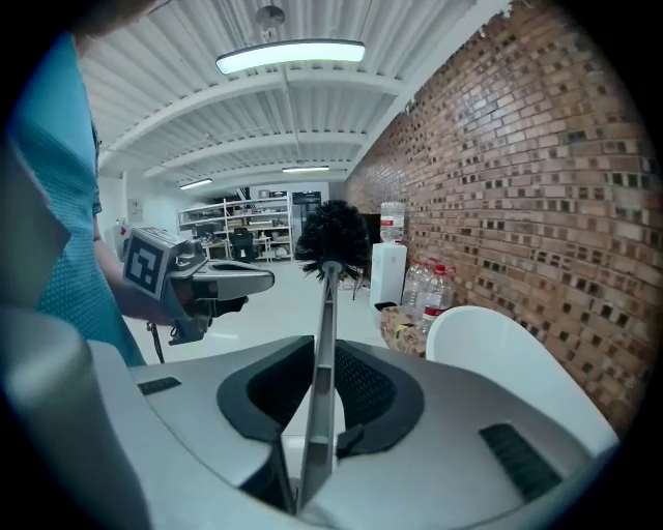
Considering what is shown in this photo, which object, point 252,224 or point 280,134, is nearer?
point 280,134

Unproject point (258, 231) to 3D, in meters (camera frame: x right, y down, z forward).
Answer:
(-2.097, -0.786, 4.456)

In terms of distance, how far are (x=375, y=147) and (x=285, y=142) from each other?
173.9 centimetres

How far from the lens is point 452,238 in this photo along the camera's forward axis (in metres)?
1.032

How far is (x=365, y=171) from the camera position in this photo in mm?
2925

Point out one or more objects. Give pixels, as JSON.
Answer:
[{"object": "bathtub", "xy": [487, 336]}]

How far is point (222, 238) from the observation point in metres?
4.263

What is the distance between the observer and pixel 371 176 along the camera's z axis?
262.6 centimetres

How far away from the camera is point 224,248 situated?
4432mm

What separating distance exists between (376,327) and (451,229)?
1204 millimetres

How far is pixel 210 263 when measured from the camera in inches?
7.61

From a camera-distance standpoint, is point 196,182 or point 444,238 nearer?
point 444,238

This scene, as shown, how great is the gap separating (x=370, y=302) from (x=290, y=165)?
14.070 ft

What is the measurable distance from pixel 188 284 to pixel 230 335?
1703 millimetres

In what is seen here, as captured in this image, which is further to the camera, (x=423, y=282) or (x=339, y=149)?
(x=339, y=149)

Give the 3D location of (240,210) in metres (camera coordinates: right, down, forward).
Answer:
(-2.690, -1.445, 4.364)

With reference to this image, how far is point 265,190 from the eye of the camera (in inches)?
162.00

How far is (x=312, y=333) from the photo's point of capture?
1508 mm
